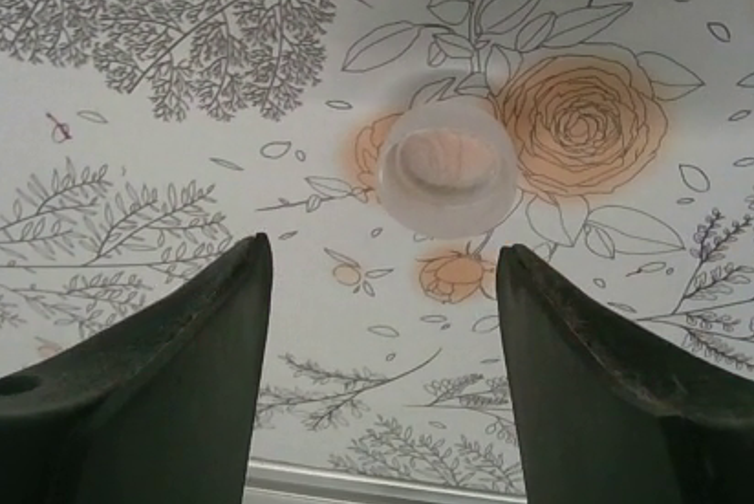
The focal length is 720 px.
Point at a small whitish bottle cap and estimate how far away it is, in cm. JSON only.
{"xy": [447, 167], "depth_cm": 17.5}
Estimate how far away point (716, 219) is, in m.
0.175
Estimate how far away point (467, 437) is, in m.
0.237
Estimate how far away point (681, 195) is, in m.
0.172
